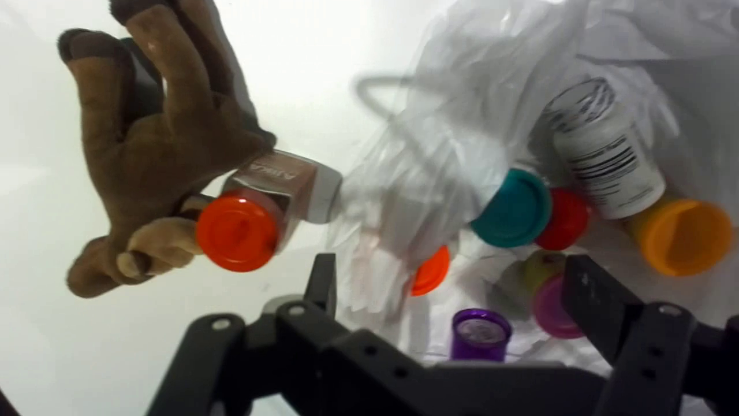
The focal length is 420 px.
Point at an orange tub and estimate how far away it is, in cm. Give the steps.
Pixel: (687, 237)
Opposite edges: (662, 199), (705, 271)
Span in the image = sqrt((705 - 662)**2 + (271 - 199)**2) = 84 px
Real span ~ 5.4 cm
Depth = focal length * real span / span in the image = 420 * 5.4 / 84 = 27.0 cm
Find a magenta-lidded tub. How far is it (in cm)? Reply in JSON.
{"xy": [552, 311], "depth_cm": 29.3}
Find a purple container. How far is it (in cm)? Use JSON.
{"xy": [480, 335], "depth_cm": 32.8}
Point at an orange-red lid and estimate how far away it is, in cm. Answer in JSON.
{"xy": [432, 271], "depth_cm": 28.1}
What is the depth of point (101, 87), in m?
0.259
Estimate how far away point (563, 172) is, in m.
0.303
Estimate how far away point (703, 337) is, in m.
0.112
